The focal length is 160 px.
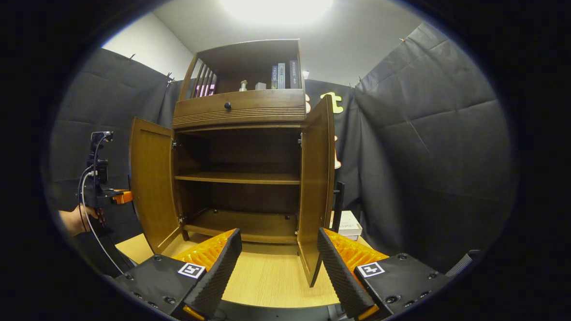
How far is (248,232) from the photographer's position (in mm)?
620

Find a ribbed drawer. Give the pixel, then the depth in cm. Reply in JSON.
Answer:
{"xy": [240, 109], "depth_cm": 53.9}

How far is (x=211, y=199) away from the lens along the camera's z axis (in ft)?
2.943

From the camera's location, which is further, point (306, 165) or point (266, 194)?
point (266, 194)

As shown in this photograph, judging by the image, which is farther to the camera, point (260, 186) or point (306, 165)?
point (260, 186)

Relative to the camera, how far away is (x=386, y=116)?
2.789 feet

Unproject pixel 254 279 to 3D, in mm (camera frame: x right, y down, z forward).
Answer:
(-105, 468, 383)

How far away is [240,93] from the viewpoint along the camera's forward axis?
543mm

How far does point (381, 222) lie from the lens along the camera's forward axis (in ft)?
2.733

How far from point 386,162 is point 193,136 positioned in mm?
1169

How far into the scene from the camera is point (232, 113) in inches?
21.15

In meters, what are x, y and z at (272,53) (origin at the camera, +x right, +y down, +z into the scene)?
(-0.068, -0.705, 0.703)

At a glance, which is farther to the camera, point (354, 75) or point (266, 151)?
point (354, 75)

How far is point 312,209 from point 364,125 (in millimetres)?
1098

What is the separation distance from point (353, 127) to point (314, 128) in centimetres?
110.7

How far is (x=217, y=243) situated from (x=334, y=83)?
69.28 inches

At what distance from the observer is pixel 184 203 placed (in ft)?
2.004

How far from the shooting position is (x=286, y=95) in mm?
544

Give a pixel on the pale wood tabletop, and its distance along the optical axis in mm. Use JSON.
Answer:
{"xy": [269, 278], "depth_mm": 395}
